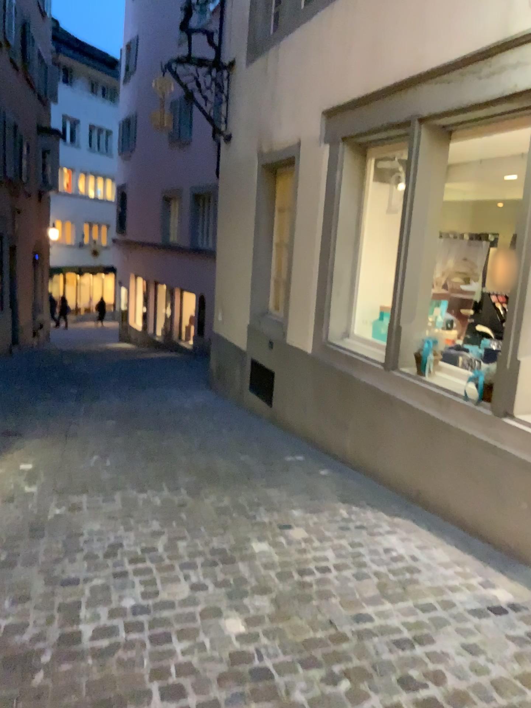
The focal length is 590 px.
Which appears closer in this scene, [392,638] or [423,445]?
[392,638]

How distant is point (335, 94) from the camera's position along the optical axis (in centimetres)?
499

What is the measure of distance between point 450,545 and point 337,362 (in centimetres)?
198

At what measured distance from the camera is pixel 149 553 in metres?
2.96

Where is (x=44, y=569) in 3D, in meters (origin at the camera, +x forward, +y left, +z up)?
(2.77, 1.03, -1.05)

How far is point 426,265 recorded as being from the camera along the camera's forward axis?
4.01 metres

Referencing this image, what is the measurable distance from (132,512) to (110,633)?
1303mm

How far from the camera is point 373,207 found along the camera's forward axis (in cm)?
455

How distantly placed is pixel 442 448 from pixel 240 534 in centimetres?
131

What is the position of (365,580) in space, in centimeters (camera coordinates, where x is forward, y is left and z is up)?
(272, -46, -108)

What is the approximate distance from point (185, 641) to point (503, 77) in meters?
3.11

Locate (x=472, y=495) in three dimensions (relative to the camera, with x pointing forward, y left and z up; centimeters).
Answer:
(329, -116, -83)

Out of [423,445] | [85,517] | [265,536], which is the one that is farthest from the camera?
[423,445]

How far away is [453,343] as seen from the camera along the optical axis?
4.02m

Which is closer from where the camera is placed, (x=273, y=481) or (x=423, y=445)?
(x=423, y=445)

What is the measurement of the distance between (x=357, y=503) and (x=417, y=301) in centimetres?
141

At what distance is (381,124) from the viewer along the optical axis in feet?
14.1

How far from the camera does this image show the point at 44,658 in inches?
82.6

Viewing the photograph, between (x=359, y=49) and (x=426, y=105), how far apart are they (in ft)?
4.02

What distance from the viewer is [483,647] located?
2203 mm

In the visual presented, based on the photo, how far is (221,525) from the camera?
11.0 feet

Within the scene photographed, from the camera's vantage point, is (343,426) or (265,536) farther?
(343,426)

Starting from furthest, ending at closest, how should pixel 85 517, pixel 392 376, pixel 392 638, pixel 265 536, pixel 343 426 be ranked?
pixel 343 426, pixel 392 376, pixel 85 517, pixel 265 536, pixel 392 638
